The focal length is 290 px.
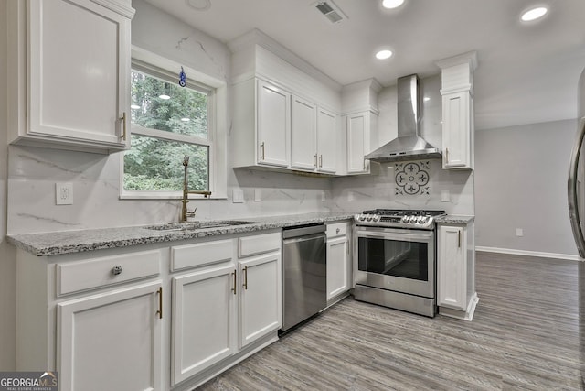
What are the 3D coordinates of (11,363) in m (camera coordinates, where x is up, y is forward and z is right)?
(-0.89, 1.56, -1.49)

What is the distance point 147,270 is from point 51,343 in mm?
448

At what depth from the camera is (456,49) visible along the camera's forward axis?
2.92 m

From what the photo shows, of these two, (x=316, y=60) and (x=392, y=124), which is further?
(x=392, y=124)

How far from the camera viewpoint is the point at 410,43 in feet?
9.17

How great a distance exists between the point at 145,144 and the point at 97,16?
90 cm

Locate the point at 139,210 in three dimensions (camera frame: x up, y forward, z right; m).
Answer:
(-0.10, 2.10, -1.09)

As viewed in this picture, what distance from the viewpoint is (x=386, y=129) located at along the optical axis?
152 inches

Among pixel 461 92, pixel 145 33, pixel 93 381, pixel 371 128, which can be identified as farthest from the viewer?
pixel 371 128

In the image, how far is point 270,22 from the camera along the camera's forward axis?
2461 mm

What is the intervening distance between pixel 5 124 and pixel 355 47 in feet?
8.91

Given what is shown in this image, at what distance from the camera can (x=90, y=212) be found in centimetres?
185

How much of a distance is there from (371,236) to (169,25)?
267cm

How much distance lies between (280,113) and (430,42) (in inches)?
61.7

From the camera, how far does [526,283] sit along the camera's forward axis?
390 cm

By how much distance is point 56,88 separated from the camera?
148 centimetres

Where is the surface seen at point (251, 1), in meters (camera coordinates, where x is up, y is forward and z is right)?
(1.44, 2.19, -0.30)

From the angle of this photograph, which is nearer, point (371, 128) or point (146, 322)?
point (146, 322)

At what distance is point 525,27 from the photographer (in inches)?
98.7

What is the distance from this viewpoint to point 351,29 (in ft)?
8.41

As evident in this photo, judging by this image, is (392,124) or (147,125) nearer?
(147,125)

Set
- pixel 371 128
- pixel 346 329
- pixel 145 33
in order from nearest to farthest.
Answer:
pixel 145 33 < pixel 346 329 < pixel 371 128

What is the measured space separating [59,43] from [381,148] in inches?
120
